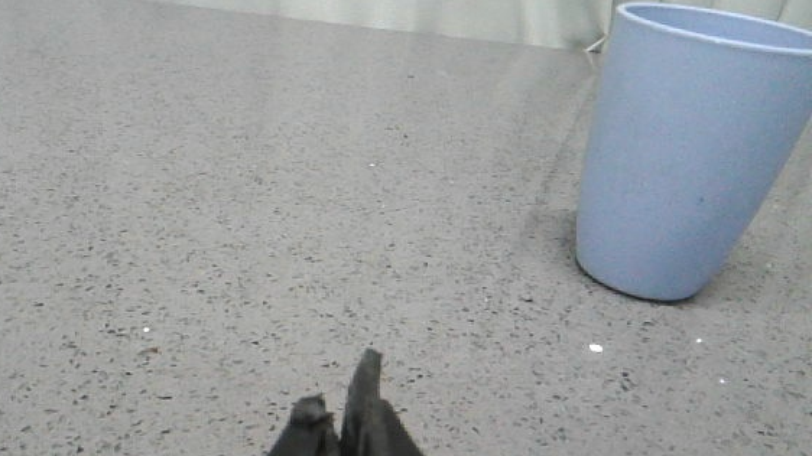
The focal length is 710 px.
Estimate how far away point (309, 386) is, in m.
0.223
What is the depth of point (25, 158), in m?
0.351
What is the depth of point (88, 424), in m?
0.197
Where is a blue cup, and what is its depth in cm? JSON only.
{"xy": [704, 97], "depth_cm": 24.2}
